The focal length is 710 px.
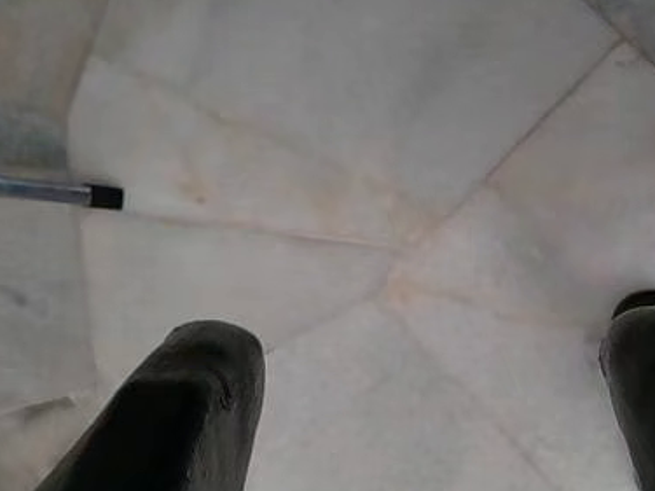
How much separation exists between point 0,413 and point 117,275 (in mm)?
215

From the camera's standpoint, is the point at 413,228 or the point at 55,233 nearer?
the point at 413,228

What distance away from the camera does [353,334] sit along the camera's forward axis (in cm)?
66.7

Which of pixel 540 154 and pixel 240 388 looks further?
pixel 540 154

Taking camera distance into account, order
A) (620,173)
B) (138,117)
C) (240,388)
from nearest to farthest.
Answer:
1. (240,388)
2. (620,173)
3. (138,117)

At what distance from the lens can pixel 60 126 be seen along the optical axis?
0.756 meters

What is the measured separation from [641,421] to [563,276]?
55.5cm

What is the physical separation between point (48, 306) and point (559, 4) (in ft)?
1.904

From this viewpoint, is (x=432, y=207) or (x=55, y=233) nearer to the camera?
(x=432, y=207)

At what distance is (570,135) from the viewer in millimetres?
613

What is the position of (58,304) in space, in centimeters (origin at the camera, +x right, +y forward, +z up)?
(-27.7, 76.2, -6.3)

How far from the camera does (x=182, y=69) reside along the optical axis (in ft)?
2.341

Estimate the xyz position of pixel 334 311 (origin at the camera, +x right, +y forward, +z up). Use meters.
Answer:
(0.008, 0.673, -0.063)

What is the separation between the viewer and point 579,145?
61.0cm

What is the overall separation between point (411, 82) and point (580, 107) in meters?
0.151

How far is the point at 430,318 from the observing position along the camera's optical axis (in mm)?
646

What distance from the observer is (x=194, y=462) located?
0.067 metres

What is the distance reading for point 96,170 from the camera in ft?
2.442

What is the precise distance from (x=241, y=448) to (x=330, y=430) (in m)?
0.604

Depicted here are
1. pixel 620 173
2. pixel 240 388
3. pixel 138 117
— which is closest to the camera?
pixel 240 388

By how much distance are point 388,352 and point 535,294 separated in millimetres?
145

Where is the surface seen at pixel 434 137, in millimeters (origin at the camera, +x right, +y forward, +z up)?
(97, 645, 97)

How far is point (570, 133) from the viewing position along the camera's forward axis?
613 mm
